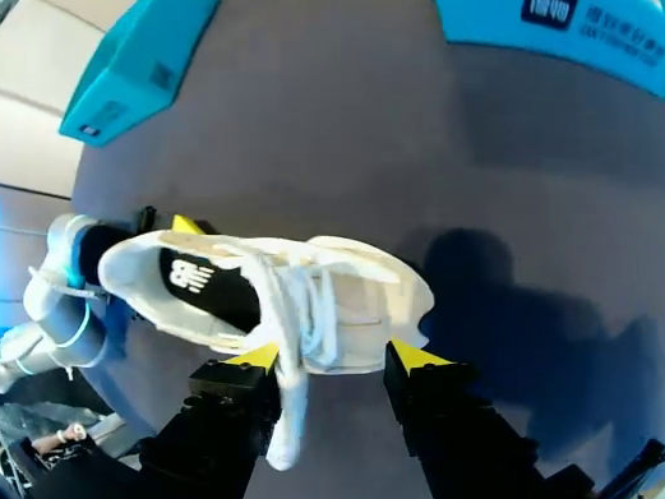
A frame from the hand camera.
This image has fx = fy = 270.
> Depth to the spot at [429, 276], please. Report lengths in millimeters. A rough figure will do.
206mm.
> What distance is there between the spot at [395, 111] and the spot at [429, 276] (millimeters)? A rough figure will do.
150mm.
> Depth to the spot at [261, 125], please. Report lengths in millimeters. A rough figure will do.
267mm.
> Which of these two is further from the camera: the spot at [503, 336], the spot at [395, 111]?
The spot at [395, 111].
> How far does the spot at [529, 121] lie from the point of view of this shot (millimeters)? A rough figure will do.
176mm.
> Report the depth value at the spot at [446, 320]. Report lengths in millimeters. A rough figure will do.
199mm.
